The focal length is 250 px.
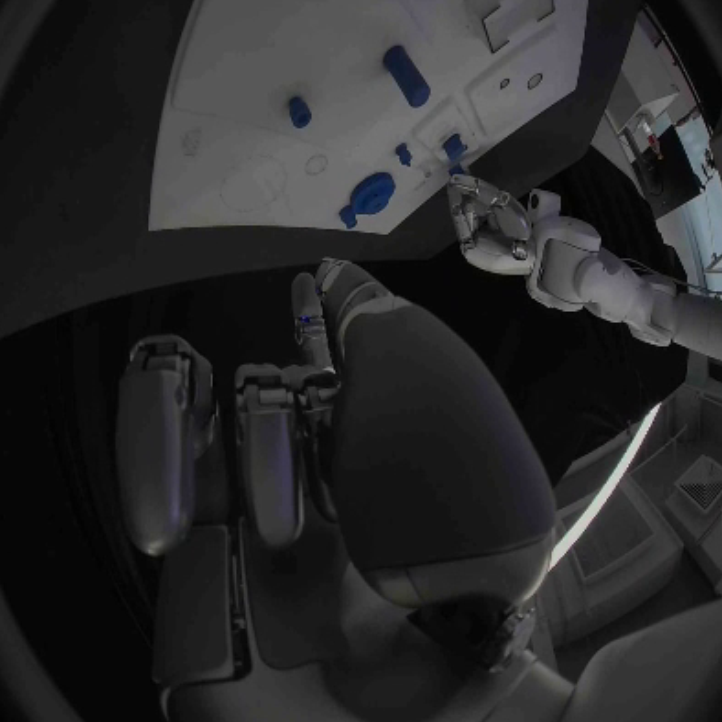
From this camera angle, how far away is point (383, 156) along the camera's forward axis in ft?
0.778

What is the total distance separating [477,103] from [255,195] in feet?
0.802

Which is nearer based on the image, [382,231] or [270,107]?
[270,107]

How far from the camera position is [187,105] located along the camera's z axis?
86 mm

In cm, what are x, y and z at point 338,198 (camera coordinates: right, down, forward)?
(-2.9, -15.9, 27.6)

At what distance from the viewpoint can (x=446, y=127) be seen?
0.210m

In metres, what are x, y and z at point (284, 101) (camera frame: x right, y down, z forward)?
(-0.050, -0.132, 0.119)

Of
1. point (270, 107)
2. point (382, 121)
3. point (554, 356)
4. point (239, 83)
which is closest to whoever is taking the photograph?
point (239, 83)

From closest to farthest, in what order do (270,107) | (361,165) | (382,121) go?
(270,107) → (382,121) → (361,165)

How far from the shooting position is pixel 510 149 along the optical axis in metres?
0.309

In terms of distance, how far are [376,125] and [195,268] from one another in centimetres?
24.6

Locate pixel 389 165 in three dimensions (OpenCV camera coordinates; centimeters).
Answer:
(3.4, -18.6, 25.7)

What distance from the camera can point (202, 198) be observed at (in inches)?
6.69

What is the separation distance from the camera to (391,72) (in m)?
0.116

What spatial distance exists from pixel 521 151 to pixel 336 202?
0.355 meters

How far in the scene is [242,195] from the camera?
7.64 inches

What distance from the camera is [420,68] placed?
0.459ft

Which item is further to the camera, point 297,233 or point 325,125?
point 297,233

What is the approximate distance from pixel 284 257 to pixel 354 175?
0.539 ft

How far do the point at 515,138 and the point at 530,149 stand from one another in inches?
3.65

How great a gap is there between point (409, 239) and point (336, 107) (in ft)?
1.465

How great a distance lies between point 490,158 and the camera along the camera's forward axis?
32.1cm

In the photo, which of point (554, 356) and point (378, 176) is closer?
point (378, 176)
